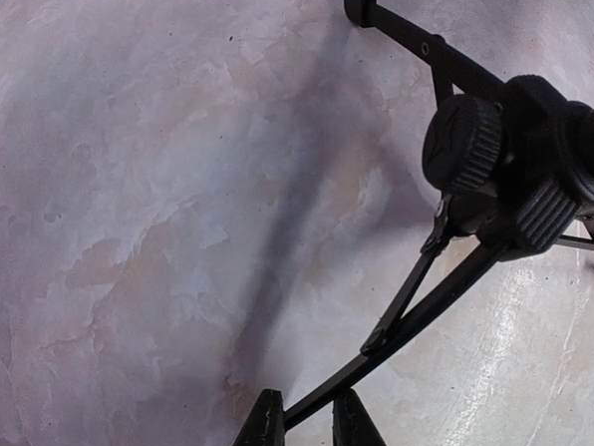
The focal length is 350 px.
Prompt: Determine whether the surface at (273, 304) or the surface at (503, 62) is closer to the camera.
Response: The surface at (273, 304).

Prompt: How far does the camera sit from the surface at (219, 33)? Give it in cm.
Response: 14.1 cm.

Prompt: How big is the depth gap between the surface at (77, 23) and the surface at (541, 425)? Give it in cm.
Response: 2.8 cm.

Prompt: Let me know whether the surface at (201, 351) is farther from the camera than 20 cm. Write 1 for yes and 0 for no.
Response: 0

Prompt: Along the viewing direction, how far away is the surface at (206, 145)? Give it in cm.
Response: 13.0 cm.

